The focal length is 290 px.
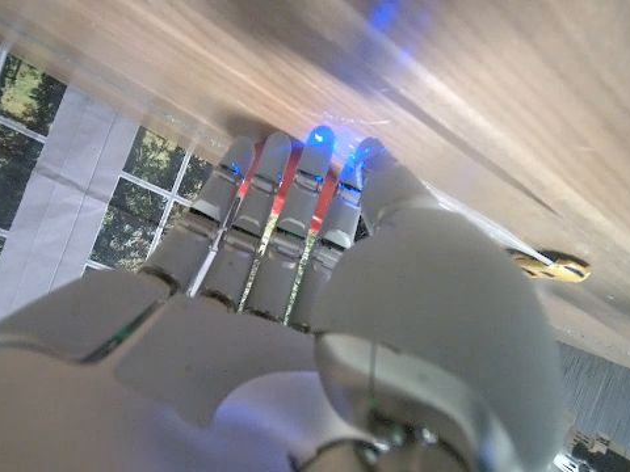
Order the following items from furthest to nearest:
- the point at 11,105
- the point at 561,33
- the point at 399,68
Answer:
1. the point at 11,105
2. the point at 399,68
3. the point at 561,33

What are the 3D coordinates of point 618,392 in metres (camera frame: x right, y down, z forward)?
(1.632, 0.786, 1.681)

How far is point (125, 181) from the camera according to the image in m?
0.625

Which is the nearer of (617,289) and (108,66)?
(617,289)

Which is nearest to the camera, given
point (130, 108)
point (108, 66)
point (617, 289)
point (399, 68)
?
point (399, 68)

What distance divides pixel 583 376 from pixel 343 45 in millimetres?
2324

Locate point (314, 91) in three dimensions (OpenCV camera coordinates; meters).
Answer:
(-0.001, -0.082, 0.184)

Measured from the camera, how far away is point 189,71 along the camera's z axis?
23.9 cm

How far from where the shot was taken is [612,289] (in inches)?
10.67

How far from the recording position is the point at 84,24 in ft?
0.804

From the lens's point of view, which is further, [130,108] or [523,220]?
[130,108]

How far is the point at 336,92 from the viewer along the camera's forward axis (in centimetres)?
17.3

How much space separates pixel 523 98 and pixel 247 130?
25.5 centimetres

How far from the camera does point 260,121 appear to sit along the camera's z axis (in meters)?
0.272

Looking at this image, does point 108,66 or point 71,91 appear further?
point 71,91

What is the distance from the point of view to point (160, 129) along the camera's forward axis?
556mm

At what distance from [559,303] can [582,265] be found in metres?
0.200

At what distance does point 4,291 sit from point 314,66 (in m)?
0.794

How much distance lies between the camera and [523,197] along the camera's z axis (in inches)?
7.56

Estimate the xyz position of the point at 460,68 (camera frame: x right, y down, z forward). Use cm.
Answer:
(5.6, -6.1, 12.2)

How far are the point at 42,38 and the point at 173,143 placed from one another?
0.994ft

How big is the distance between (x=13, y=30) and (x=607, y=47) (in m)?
0.597

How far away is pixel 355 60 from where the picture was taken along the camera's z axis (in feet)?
0.470
